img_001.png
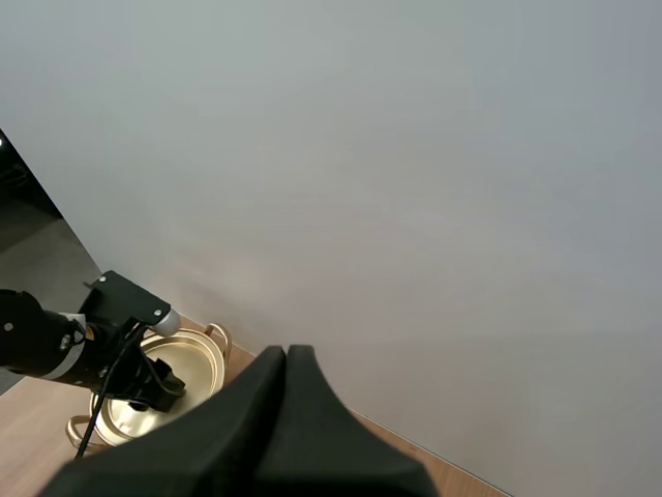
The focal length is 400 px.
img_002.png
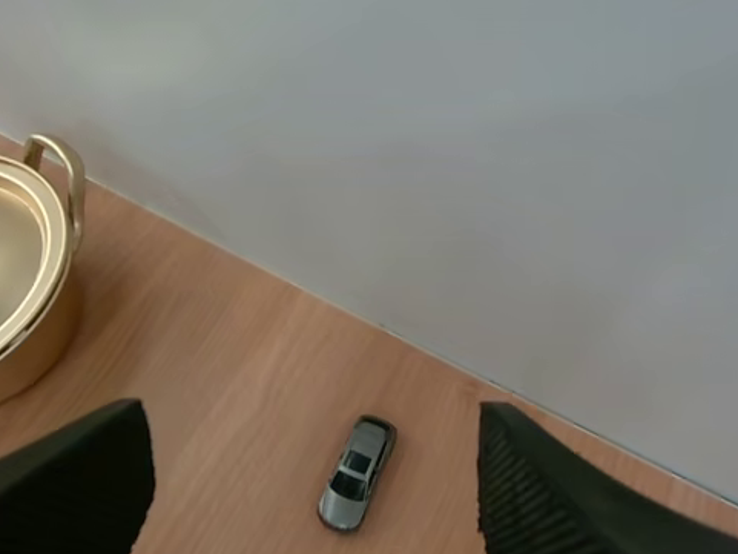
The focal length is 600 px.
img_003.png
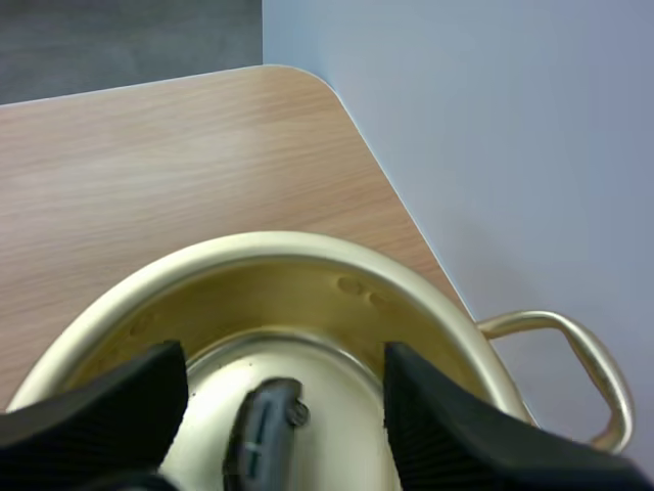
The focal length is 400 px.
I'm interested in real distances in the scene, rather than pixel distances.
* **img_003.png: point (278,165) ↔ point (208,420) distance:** 6.1 inches
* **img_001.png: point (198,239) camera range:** 19.4 inches
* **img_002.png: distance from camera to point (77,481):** 3.6 inches
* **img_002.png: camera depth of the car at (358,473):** 13.3 inches
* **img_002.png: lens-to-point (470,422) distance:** 14.7 inches
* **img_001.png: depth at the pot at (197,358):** 21.9 inches
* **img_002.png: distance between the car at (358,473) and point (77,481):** 10.3 inches
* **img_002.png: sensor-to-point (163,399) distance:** 15.0 inches
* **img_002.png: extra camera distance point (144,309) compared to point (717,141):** 9.6 inches
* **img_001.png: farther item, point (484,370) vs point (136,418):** point (136,418)
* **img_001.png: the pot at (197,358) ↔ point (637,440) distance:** 19.4 inches
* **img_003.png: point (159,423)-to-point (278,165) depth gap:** 6.0 inches
